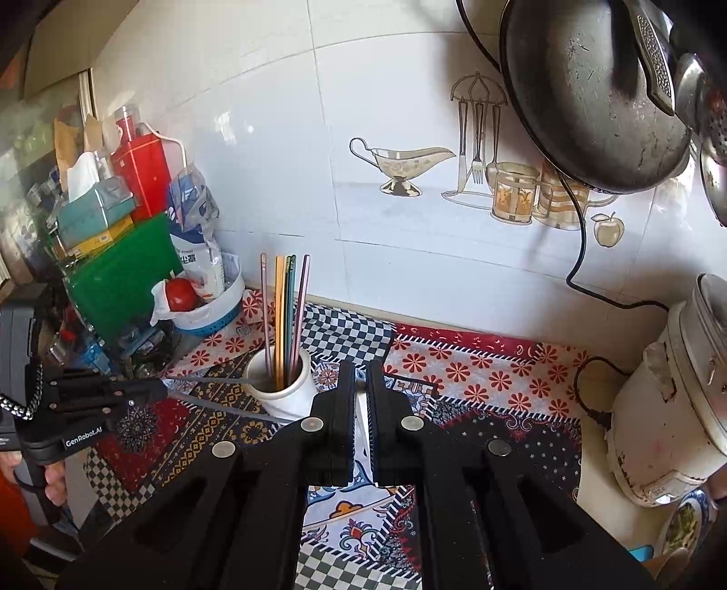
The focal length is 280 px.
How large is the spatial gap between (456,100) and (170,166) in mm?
587

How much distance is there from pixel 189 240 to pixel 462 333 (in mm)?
468

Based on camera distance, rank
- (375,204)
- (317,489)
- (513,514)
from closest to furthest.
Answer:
(513,514)
(317,489)
(375,204)

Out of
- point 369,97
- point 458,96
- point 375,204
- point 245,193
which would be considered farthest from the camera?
point 245,193

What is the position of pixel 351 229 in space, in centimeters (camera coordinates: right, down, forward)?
(-0.5, -10.5, 40.9)

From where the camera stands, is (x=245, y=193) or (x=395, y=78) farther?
(x=245, y=193)

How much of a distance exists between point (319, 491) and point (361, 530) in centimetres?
7.6

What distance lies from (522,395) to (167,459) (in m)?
0.57

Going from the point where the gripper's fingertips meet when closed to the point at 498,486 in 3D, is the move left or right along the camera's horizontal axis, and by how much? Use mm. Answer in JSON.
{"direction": "right", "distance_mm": 32}

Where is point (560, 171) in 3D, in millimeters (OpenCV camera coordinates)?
(211, -131, 207)

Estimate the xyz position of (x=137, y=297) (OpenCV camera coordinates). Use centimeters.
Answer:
(-47.3, -0.6, 47.7)

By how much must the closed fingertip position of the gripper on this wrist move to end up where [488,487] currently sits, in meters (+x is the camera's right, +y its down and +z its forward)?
(0.032, 0.010, -0.077)

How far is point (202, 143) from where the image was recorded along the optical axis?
1.344 feet

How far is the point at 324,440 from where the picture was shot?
7.5 centimetres

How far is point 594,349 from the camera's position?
1.082 ft

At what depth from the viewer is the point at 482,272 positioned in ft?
1.18

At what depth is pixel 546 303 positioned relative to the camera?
0.34m

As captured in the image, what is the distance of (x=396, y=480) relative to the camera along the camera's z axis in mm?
66

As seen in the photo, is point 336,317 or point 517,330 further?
point 336,317

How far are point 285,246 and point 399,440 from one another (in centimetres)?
45.9

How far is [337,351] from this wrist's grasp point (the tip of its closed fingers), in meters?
0.35

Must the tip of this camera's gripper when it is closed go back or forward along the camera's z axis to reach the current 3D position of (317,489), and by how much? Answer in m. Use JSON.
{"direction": "forward", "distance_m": 0.169}

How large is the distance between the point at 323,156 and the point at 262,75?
0.17m

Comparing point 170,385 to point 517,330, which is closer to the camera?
point 517,330

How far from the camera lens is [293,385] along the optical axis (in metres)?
0.32

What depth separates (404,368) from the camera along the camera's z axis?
0.44 m

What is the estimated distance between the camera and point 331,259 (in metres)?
0.46
